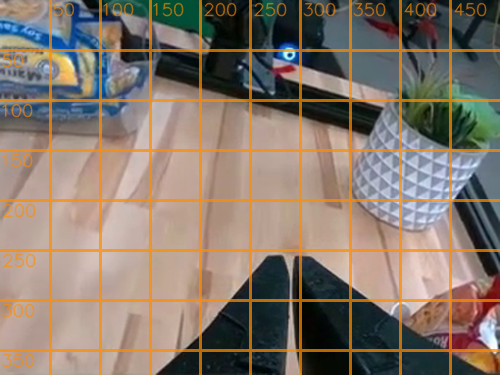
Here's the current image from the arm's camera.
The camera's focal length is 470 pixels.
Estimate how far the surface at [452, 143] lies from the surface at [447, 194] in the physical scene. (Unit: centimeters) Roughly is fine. 7 centimeters.
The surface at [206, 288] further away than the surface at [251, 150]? Nope.
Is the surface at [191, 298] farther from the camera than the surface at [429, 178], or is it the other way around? The surface at [429, 178].
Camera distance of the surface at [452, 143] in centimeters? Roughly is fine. 53 centimeters.
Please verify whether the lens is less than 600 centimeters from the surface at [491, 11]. Yep.
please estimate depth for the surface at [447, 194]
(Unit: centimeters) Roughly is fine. 56 centimeters.
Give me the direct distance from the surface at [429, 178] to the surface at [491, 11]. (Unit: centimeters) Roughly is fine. 515 centimeters.
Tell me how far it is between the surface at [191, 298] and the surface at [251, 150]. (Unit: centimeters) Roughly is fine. 26 centimeters.
